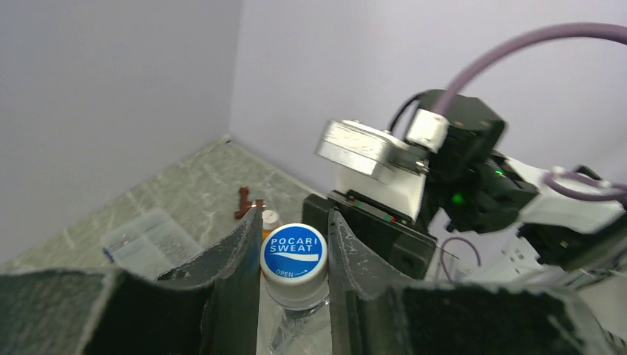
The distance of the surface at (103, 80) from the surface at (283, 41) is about 41.8 cm.
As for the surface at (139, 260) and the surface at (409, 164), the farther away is the surface at (139, 260).
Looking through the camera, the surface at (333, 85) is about 80.5 cm away.
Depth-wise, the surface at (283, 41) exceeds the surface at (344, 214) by 58.3 cm.
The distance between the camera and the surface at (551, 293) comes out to 3.5 cm.
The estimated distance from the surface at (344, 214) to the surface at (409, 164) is 6.5 cm.
